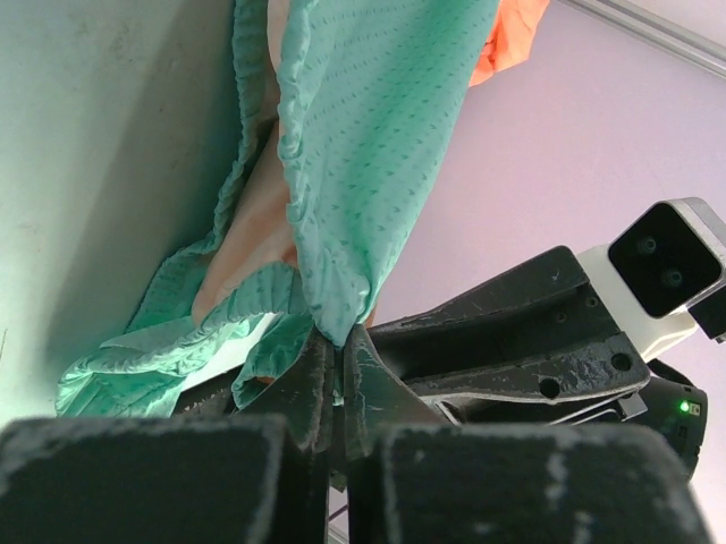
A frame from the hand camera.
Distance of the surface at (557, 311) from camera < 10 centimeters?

No

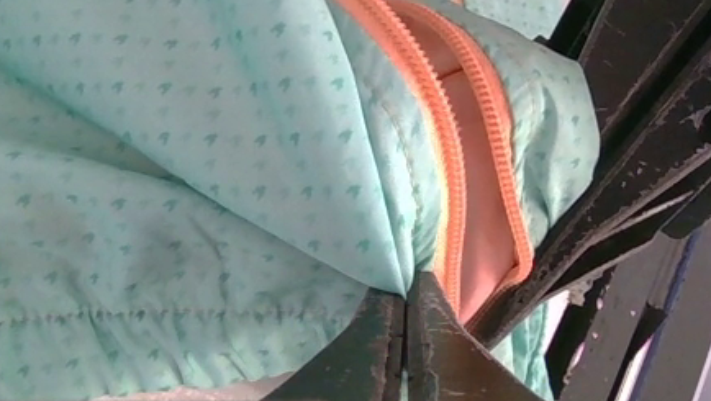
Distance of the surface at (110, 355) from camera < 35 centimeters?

Yes

